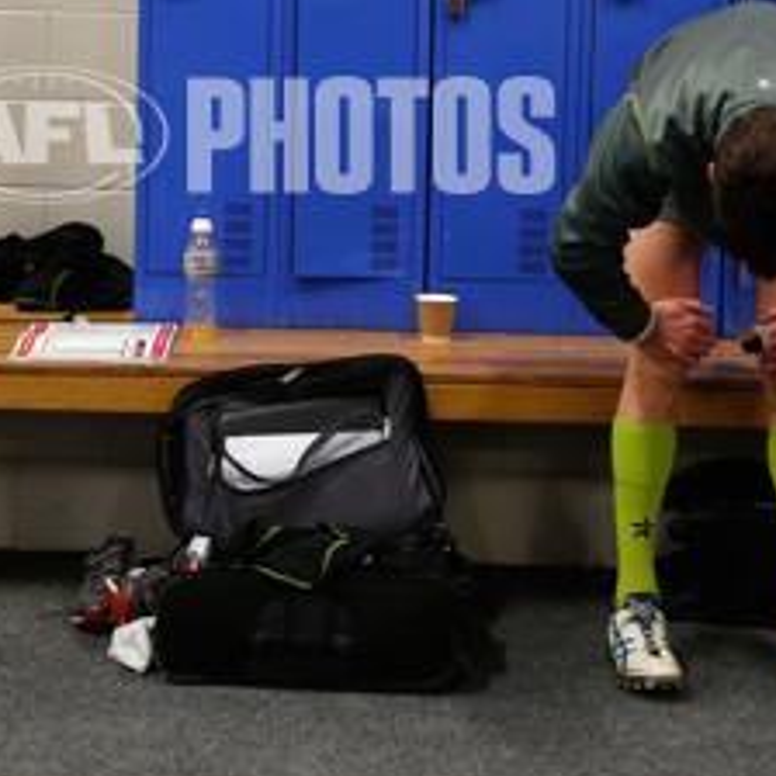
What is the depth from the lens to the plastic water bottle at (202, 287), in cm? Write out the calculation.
Edge pixels: (200, 217), (199, 343)
Real size across the view ≈ 23.9 cm
Size in pixels = √((200 - 199)² + (343 - 217)²) = 126 px
Focal length ≈ 1910 px
Distance = focal length · real size / size in pixels = 1910 · 23.9 / 126 = 362.3 cm
